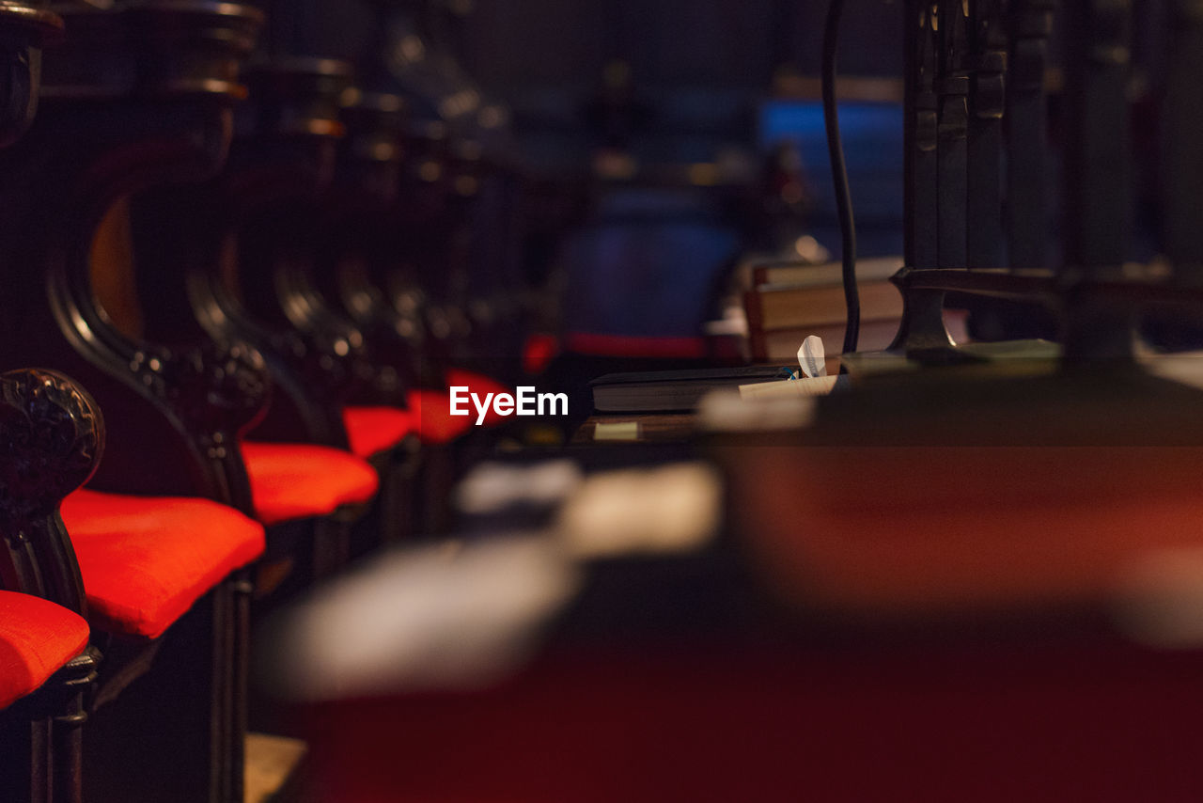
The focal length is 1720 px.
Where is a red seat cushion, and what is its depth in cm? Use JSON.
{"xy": [154, 554], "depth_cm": 355.7}
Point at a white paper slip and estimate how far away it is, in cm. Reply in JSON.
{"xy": [789, 387], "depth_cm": 198.5}
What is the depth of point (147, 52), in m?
4.114
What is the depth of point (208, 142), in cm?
419.6
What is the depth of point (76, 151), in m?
4.126
